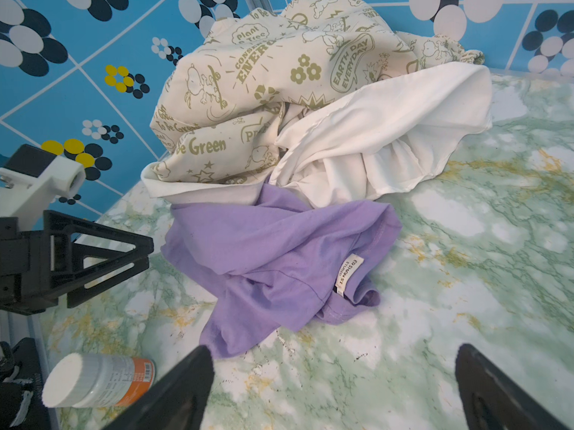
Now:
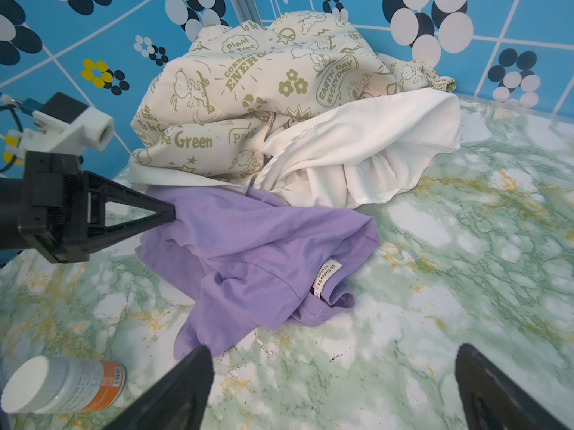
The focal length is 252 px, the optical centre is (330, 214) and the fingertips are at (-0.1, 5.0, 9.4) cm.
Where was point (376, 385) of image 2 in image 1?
[405, 387]
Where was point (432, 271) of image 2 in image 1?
[463, 264]
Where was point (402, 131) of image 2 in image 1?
[425, 112]
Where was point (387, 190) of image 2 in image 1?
[410, 177]
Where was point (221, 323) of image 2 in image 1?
[245, 321]
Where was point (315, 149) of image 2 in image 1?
[332, 138]
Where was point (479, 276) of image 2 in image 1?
[518, 269]
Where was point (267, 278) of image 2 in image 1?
[289, 282]
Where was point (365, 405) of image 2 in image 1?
[394, 408]
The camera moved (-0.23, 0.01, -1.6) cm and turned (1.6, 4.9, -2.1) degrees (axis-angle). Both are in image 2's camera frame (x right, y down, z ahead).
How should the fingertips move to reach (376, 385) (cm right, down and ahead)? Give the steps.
Same point in image 1: (405, 387)
Lens distortion: small, but non-square pixels can throw off triangulation
Depth ≈ 23.9 cm
Right of the camera ≈ 4.3 cm
Down from the camera ≈ 15.3 cm
From the fingertips = (right, down, depth) − fingertips = (4.3, 15.3, 23.9) − (-0.1, 5.0, 9.4) = (4.4, 10.3, 14.5) cm
Between the fingers? no
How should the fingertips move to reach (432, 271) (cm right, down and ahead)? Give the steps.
Same point in image 1: (463, 264)
Lens distortion: small
Without the rotation = (463, 264) rotated by (-1.6, -4.9, 2.1) degrees = (435, 274)
Disparity in x = 435 − 432 = 3 px, too small to triangulate
Depth ≈ 28.6 cm
Right of the camera ≈ 11.5 cm
Down from the camera ≈ 6.1 cm
From the fingertips = (right, down, depth) − fingertips = (11.5, 6.1, 28.6) − (-0.1, 5.0, 9.4) = (11.6, 1.1, 19.2) cm
Between the fingers? no
